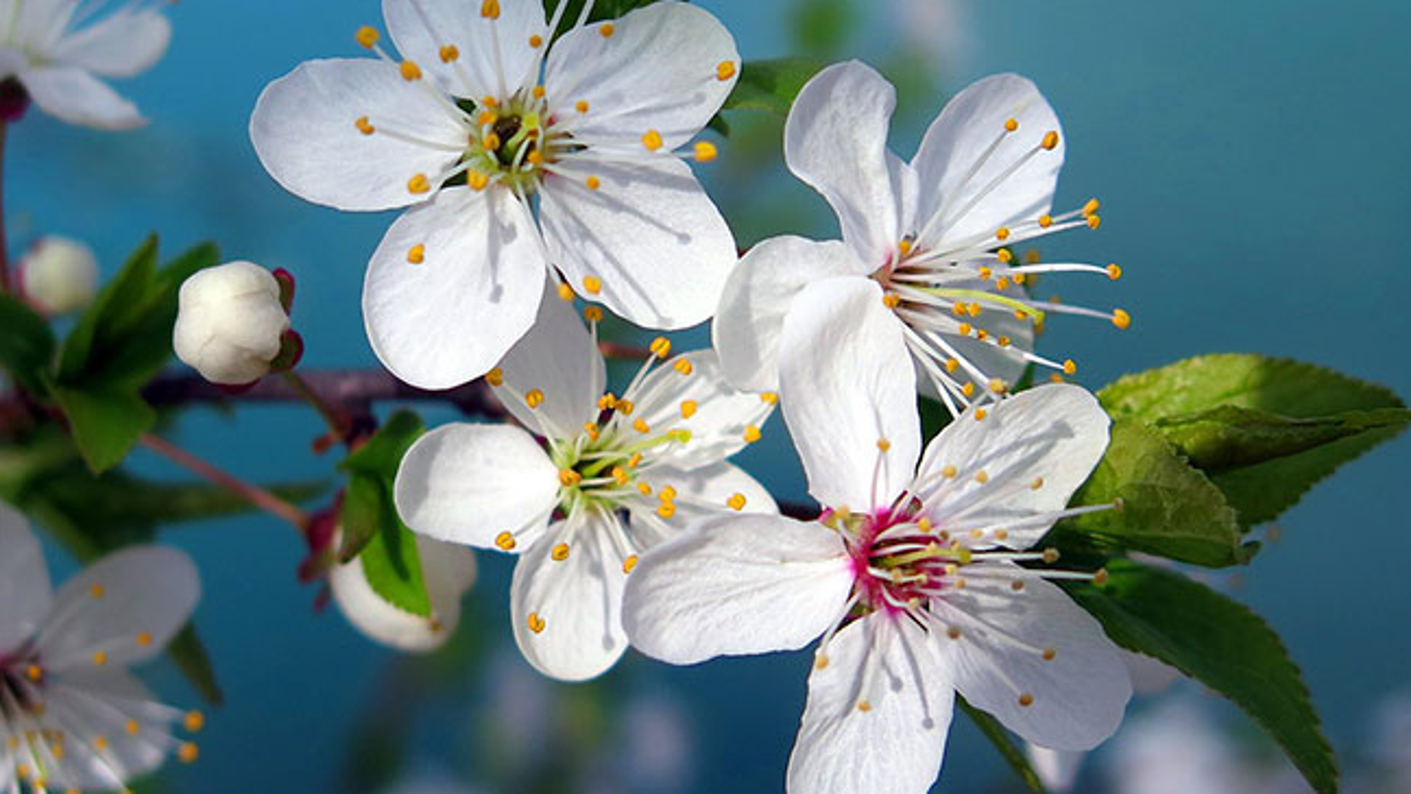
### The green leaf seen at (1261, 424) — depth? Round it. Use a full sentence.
Looking through the camera, the green leaf seen at (1261, 424) is about 8 centimetres away.

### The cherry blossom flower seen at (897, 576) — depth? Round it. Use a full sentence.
Looking through the camera, the cherry blossom flower seen at (897, 576) is about 8 centimetres away.

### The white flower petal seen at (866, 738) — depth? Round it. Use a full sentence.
Looking through the camera, the white flower petal seen at (866, 738) is about 8 centimetres away.

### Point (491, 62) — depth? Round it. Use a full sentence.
Looking through the camera, point (491, 62) is about 9 centimetres away.

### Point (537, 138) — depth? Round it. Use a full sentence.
Looking through the camera, point (537, 138) is about 9 centimetres away.

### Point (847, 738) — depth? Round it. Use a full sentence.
Looking through the camera, point (847, 738) is about 8 centimetres away.

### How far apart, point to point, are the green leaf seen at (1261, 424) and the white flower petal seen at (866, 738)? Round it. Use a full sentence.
The segment joining the green leaf seen at (1261, 424) and the white flower petal seen at (866, 738) has a length of 2 centimetres.

